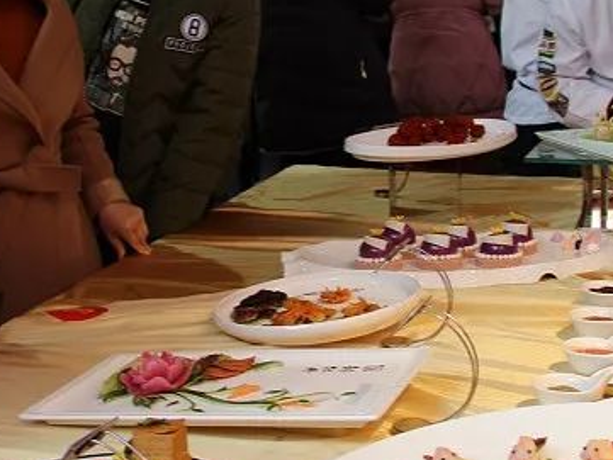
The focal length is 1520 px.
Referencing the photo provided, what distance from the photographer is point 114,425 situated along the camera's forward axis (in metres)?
1.61

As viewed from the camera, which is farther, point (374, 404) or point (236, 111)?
point (236, 111)

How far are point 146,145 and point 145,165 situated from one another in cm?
4

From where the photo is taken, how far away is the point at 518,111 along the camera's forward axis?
3.83m

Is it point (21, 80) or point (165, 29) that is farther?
point (165, 29)

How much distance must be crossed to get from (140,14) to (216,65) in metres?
0.19

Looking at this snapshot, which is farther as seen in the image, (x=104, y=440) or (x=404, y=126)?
(x=404, y=126)

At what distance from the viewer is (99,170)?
8.60 feet

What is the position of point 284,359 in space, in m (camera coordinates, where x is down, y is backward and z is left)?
(0.16, -1.87, 0.03)

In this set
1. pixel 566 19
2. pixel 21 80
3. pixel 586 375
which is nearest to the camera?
pixel 586 375

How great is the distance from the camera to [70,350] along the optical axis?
2.00 meters

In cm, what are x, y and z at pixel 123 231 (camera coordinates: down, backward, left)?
(0, -256, 31)

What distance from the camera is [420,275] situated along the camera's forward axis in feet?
7.42

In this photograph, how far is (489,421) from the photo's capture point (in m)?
1.50

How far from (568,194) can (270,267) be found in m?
0.79

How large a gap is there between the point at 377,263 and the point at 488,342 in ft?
1.30

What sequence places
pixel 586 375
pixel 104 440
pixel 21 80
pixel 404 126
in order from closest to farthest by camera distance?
pixel 104 440, pixel 586 375, pixel 21 80, pixel 404 126

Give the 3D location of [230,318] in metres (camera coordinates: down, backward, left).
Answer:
(0.12, -2.04, 0.10)

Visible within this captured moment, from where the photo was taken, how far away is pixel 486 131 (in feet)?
9.36

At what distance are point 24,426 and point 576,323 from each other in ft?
2.37

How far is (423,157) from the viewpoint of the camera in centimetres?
265

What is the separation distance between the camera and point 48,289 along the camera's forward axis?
8.08 feet

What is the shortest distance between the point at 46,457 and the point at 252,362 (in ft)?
1.12
